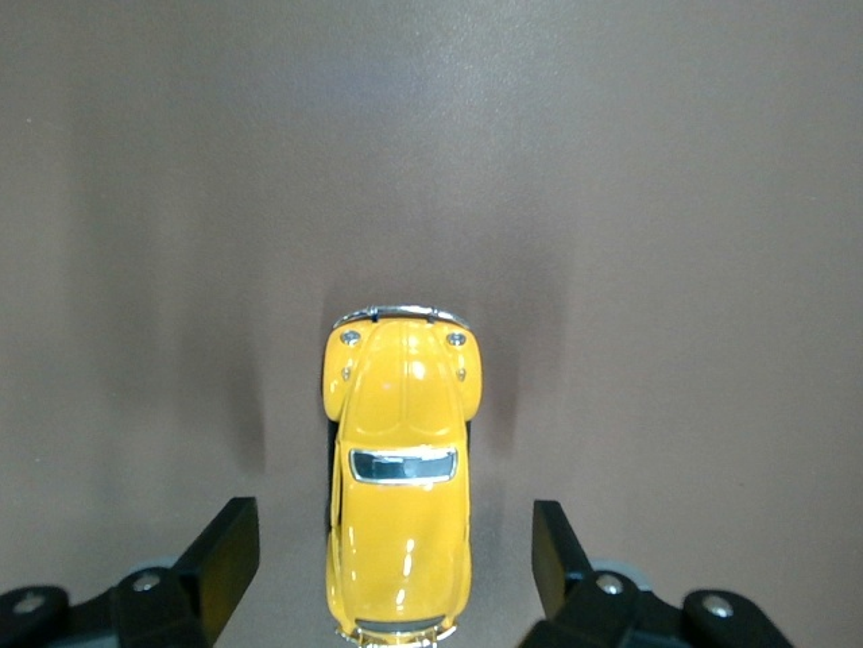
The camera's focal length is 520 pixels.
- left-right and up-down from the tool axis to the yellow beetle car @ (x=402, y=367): 0.1 in to the right / 2.0 in up
